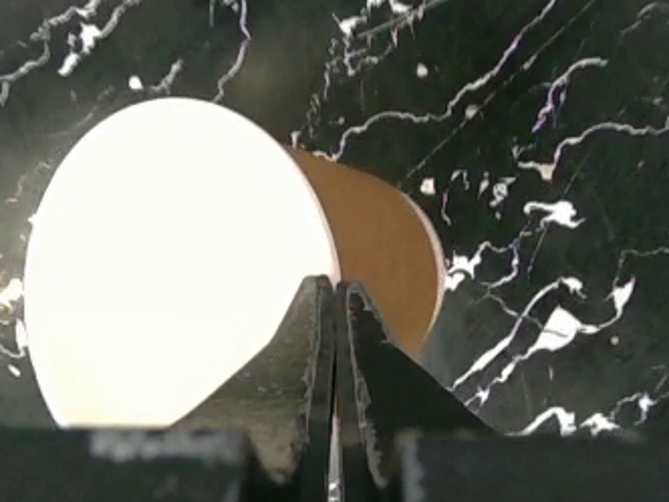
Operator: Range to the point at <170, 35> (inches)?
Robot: About 13 in from the camera.
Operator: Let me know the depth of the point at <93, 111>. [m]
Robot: The camera is 0.35 m from the point at <93, 111>.
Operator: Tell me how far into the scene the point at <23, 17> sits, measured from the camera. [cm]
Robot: Roughly 35 cm from the viewpoint.
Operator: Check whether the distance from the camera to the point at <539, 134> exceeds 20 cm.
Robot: yes
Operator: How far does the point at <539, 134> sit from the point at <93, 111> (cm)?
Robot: My estimate is 19 cm.
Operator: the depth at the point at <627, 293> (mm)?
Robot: Depth: 325 mm.
